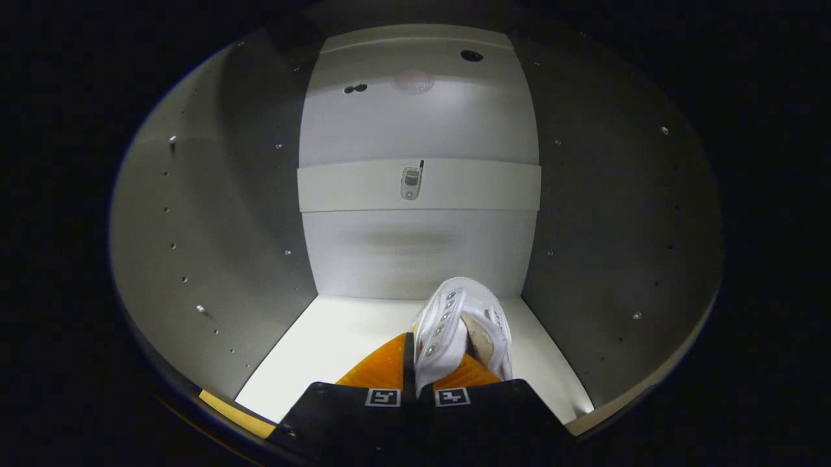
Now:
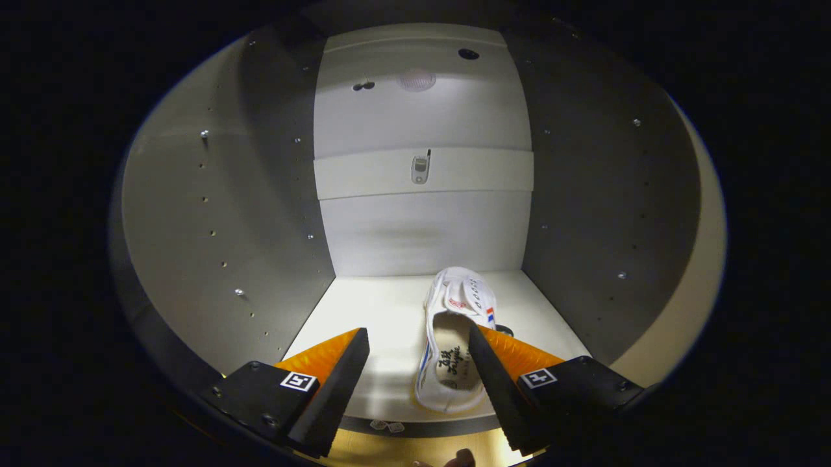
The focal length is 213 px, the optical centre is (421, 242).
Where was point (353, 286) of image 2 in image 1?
[334, 307]
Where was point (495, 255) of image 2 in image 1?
[491, 280]
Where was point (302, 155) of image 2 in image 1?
[285, 163]
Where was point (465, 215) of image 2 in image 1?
[460, 236]
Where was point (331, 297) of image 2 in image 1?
[309, 317]
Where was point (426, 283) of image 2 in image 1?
[415, 308]
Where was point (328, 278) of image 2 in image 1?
[307, 296]
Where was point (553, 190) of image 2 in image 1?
[562, 210]
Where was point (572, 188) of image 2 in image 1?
[585, 208]
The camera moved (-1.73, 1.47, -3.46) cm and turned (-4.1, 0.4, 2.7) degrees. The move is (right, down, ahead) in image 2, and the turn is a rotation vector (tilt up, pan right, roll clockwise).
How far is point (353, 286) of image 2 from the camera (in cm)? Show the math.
Same point in image 1: (334, 307)
Lens distortion: too large to triangulate
Estimated depth ~ 32.5 cm
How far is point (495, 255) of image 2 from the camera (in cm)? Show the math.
Same point in image 1: (491, 280)
Lens distortion: small
Corrected for the turn = (491, 280) rotated by (4.1, -0.4, -2.7) degrees = (490, 261)
Disparity in y = 261 - 255 = 6 px, too small to triangulate
Estimated depth ~ 33.9 cm
